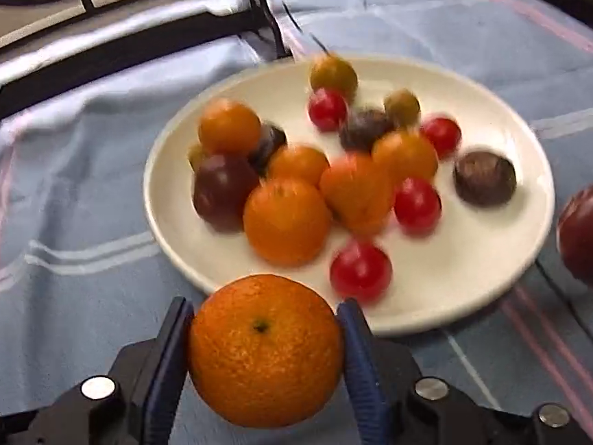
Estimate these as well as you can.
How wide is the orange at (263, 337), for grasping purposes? 4.0 centimetres.
